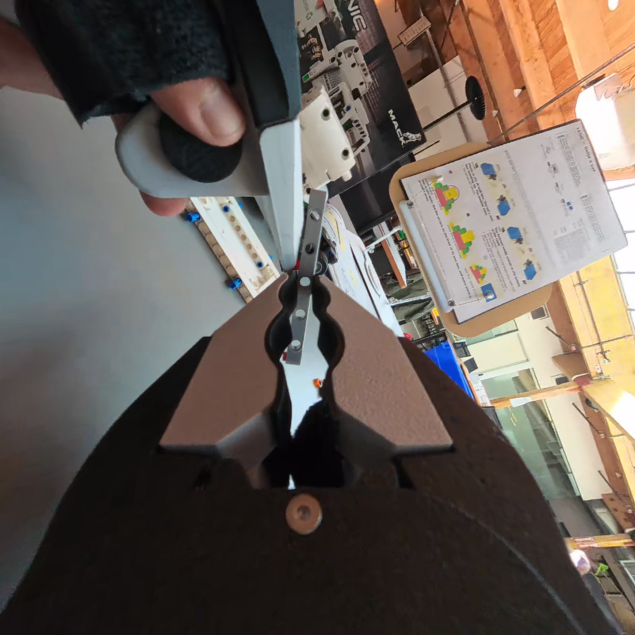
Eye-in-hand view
1. Which is further off, the spot at x=260, y=367 or the spot at x=582, y=102? Reply in plain English.
Of the spot at x=260, y=367 and the spot at x=582, y=102, the more distant from the viewpoint is the spot at x=582, y=102.
2. Which is further off, the spot at x=497, y=203 or the spot at x=473, y=424? Reply in plain English.
Of the spot at x=497, y=203 and the spot at x=473, y=424, the more distant from the viewpoint is the spot at x=497, y=203.
3. Which is further off, the spot at x=249, y=436 or the spot at x=198, y=563? Reply in plain English.
Of the spot at x=249, y=436 and the spot at x=198, y=563, the more distant from the viewpoint is the spot at x=249, y=436.
4. Estimate the camera's range to the spot at x=23, y=164. Reply in plain English.
The z-distance from the camera to the spot at x=23, y=164 is 10.8 cm.
5. distance from the spot at x=260, y=367 to the spot at x=23, y=164? Reply in plain English.
The 3D distance between the spot at x=260, y=367 and the spot at x=23, y=164 comes to 12.3 cm.
6. What distance is there between the spot at x=473, y=424 and the spot at x=582, y=102? Reply in plain English.
A straight line from the spot at x=473, y=424 to the spot at x=582, y=102 would be 401.9 cm long.
